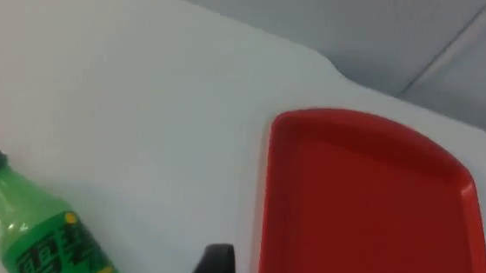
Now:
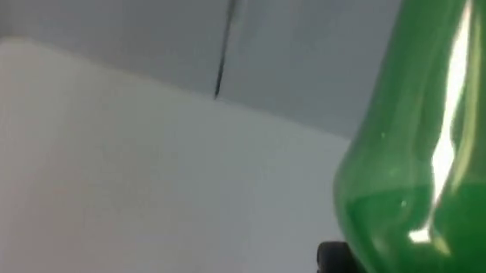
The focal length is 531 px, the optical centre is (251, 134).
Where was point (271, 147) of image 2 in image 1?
[152, 16]
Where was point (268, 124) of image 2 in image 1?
[150, 0]
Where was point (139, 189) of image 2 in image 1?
[45, 32]
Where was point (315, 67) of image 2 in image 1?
out of view
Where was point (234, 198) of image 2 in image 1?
[122, 47]
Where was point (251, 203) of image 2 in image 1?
[135, 51]
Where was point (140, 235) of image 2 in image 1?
[46, 62]
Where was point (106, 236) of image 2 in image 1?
[18, 60]
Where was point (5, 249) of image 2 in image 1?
out of view
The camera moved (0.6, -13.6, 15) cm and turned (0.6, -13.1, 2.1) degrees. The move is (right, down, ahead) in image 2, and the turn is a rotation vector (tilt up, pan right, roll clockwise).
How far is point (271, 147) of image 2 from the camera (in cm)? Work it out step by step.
Same point in image 1: (152, 16)
Lens distortion: small
Corrected for the turn = (152, 16) rotated by (-0.6, 13.1, -2.1) degrees = (271, 25)
Shift in y = 25 − 147 = -122 px
Pixels from centre = 25 − 134 = -109 px
Depth = (focal length × move down − pixels from centre × move ahead) ÷ shift = (531 × (-13.6) − (-109) × 15) ÷ (-122) = (-7221.6 − (-1635)) ÷ (-122) = -5586.6 ÷ (-122) = 45.8 cm
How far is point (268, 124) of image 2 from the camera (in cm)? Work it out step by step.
Same point in image 1: (150, 0)
Lens distortion: small
Corrected for the turn = (150, 0) rotated by (-0.6, 13.1, -2.1) degrees = (268, 10)
Shift in y = 10 − 124 = -114 px
Pixels from centre = 10 − 134 = -124 px
Depth = (focal length × move down − pixels from centre × move ahead) ÷ shift = (531 × (-13.6) − (-124) × 15) ÷ (-114) = (-7221.6 − (-1860)) ÷ (-114) = -5361.6 ÷ (-114) = 47.0 cm
